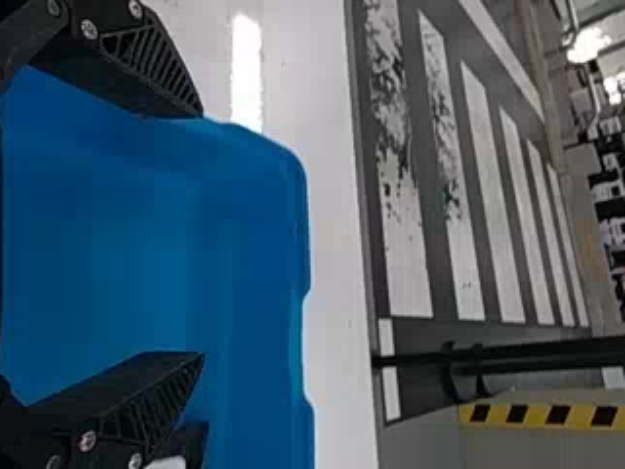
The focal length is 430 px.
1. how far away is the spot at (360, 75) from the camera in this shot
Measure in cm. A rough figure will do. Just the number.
220
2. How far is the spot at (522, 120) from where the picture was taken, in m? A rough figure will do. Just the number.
4.98
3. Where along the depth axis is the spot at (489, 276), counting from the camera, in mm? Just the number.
2911
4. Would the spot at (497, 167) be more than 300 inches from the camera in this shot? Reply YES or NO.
NO.
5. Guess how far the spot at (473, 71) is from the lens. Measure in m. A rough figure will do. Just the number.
3.83
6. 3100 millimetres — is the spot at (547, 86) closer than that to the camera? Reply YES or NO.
NO.
